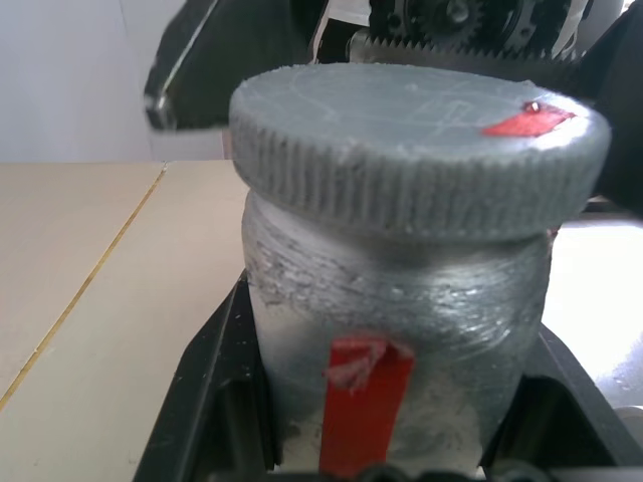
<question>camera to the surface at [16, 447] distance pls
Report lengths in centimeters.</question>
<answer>23.3</answer>
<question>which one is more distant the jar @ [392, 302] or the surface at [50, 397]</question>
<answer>surface at [50, 397]</answer>
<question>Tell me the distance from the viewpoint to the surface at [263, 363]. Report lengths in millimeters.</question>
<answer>62</answer>
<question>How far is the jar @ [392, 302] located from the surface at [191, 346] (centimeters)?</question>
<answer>3.4</answer>
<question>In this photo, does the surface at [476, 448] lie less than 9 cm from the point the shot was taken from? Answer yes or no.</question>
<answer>Yes.</answer>
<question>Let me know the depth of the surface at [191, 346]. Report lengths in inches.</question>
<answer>2.5</answer>
